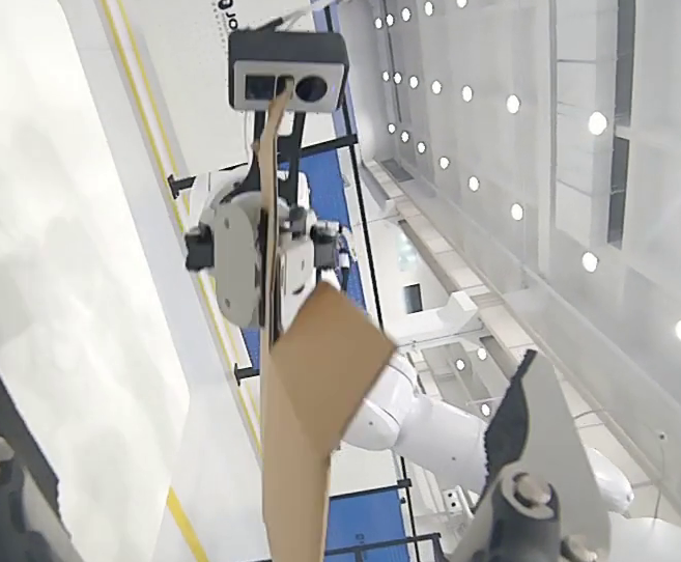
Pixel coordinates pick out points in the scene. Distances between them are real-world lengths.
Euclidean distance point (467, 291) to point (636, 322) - 209 centimeters
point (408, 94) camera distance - 704 centimeters
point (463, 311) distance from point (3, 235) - 629 centimeters
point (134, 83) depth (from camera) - 275 centimeters
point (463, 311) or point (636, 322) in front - Point (636, 322)
